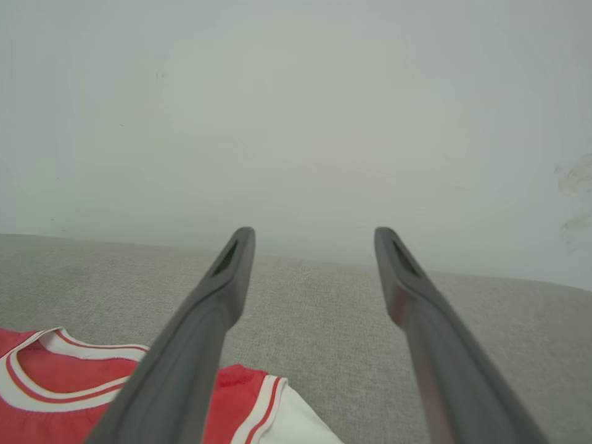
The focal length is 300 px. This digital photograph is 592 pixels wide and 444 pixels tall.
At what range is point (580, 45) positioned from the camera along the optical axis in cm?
39.5

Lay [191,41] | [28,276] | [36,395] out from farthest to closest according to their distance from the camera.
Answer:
[191,41], [28,276], [36,395]

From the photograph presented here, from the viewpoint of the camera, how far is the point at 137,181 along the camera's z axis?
657 mm

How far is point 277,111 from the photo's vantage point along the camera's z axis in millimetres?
533

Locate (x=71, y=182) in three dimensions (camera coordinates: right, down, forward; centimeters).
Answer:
(-51.8, -9.2, 70.1)

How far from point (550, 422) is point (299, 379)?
0.189 m

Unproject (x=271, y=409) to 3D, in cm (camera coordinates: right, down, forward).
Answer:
(-1.7, 12.8, 20.4)

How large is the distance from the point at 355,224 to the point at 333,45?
1.032 feet

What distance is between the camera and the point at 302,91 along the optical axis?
51.0 centimetres

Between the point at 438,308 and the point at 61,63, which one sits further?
the point at 61,63

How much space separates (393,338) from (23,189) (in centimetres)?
91.8

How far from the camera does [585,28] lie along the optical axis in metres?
0.386

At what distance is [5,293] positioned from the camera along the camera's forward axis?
35.0 centimetres

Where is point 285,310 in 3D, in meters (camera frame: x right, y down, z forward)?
(-0.011, 0.093, 0.317)

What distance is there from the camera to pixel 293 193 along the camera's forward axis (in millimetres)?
586

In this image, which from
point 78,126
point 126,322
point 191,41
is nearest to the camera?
point 126,322

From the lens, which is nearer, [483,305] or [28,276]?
[483,305]

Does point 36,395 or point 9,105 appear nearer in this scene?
point 36,395

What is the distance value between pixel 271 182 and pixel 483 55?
0.408 m

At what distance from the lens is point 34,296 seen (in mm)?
343

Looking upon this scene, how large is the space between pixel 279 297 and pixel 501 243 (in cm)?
44.7

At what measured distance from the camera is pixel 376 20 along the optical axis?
44.6 centimetres

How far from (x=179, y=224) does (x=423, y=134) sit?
1.735 ft
